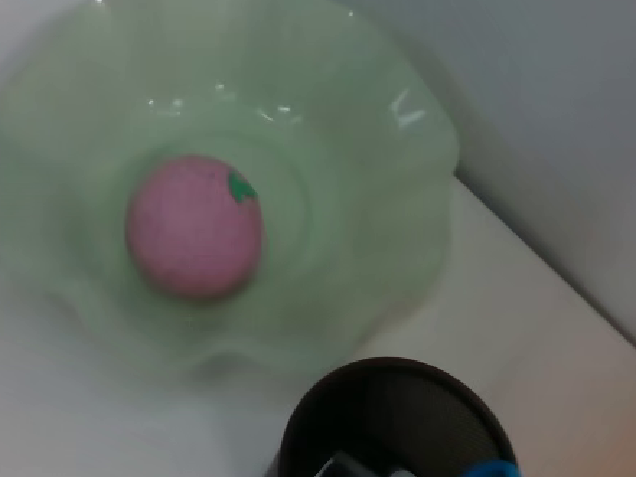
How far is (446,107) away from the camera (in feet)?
1.556

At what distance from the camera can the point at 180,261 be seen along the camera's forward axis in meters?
0.382

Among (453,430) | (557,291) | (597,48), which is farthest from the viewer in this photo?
(557,291)

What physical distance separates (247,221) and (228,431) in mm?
97

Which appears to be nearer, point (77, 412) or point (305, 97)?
point (77, 412)

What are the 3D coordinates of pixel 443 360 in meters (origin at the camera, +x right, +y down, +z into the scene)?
(0.061, 0.060, 0.433)

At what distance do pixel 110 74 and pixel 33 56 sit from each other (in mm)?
41

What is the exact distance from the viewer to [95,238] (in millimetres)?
426

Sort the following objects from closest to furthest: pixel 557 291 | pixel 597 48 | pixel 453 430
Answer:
pixel 453 430 < pixel 597 48 < pixel 557 291

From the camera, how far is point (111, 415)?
0.394 meters

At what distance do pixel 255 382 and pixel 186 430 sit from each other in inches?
1.54

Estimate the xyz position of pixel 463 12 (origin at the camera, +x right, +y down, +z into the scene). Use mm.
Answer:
(70, -109, 426)

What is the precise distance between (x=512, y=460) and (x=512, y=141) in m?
0.192

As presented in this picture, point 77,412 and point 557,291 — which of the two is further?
point 557,291

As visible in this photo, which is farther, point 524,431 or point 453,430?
point 524,431

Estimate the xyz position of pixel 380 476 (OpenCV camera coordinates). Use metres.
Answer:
(0.025, 0.098, 0.364)

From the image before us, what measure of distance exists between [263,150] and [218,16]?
2.91 inches

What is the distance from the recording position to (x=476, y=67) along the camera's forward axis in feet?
1.443

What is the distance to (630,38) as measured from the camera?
0.363 meters

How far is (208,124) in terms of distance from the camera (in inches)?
18.44

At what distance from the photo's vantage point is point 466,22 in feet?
1.406

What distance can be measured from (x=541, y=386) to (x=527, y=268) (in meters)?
0.063

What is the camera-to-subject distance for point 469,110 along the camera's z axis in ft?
1.518
